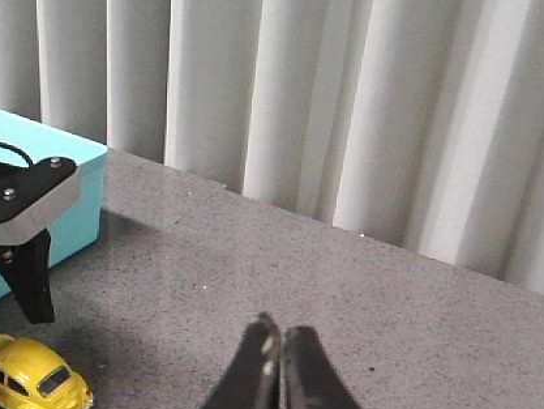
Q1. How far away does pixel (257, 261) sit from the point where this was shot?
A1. Around 0.664 meters.

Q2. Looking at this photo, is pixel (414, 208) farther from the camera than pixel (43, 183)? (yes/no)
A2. Yes.

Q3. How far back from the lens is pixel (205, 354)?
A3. Around 0.534 meters.

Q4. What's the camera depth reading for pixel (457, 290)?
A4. Around 0.653 meters.

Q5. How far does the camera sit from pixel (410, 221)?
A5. Around 0.736 meters.

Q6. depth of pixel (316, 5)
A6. Around 0.672 meters.

